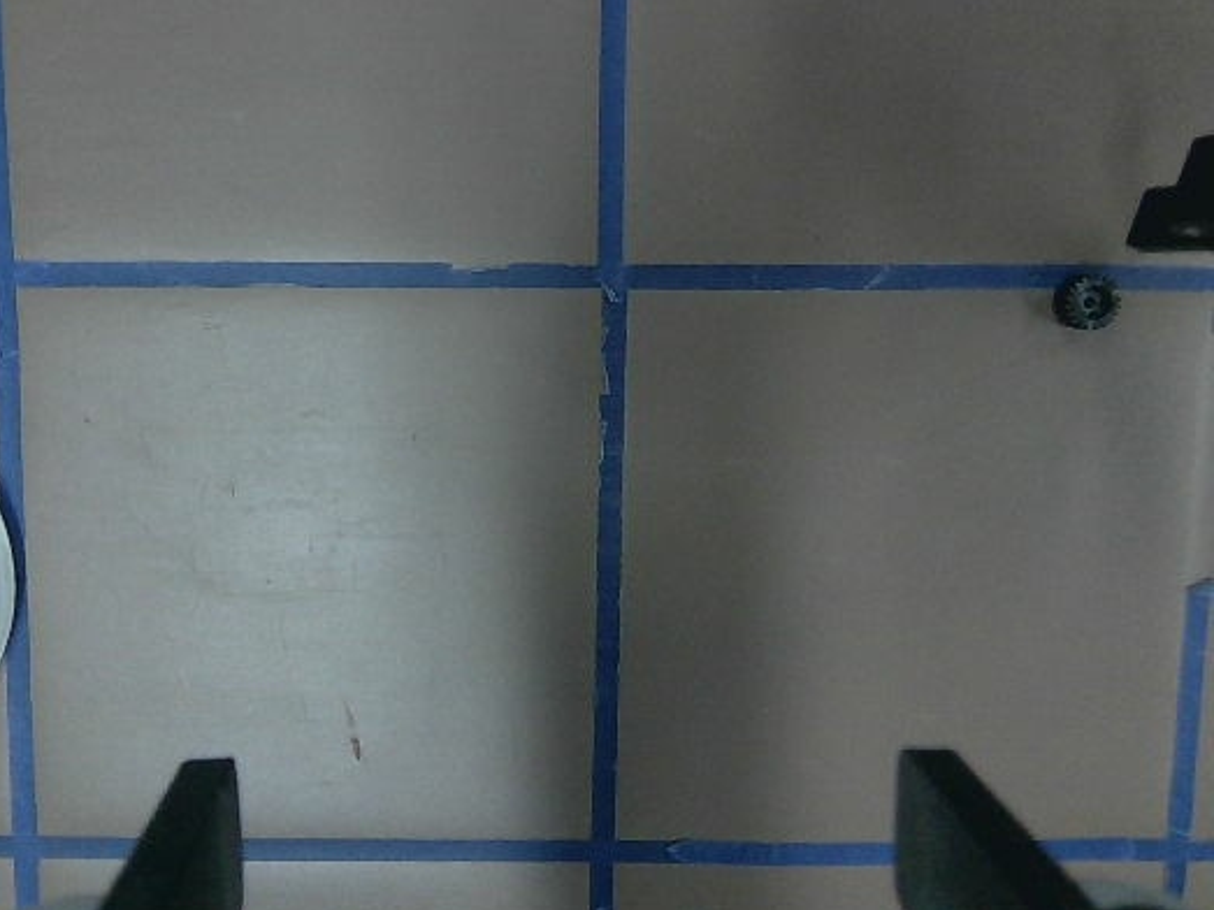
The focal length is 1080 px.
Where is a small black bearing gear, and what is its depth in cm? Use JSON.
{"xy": [1087, 302], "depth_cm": 41.7}
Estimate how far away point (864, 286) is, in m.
0.421
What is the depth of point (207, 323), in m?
0.424
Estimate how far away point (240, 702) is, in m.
0.442
